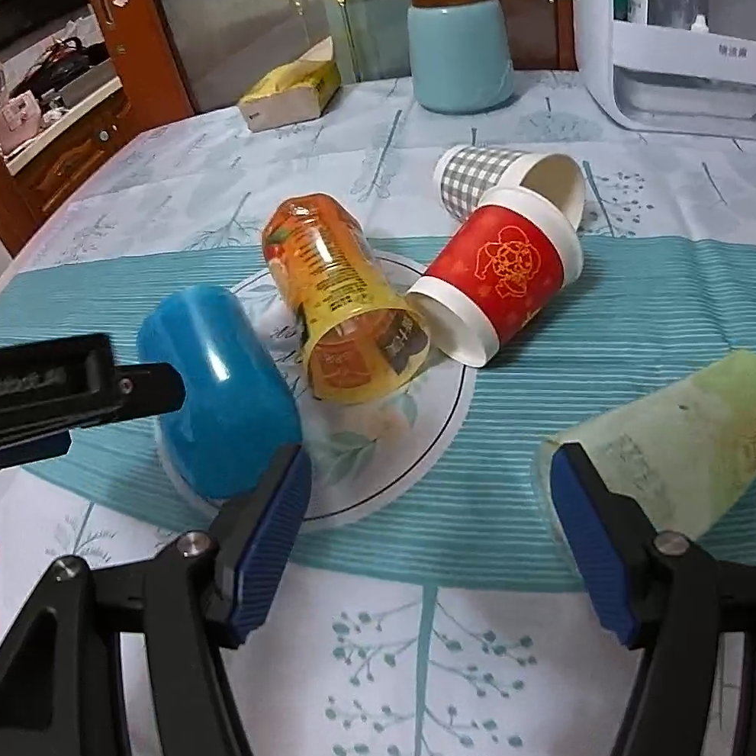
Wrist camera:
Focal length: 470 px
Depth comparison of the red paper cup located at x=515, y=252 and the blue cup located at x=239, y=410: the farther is the red paper cup.
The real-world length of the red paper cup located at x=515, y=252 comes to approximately 9 cm.
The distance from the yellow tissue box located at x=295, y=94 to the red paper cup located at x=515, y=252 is 42 cm.
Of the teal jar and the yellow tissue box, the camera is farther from the yellow tissue box.
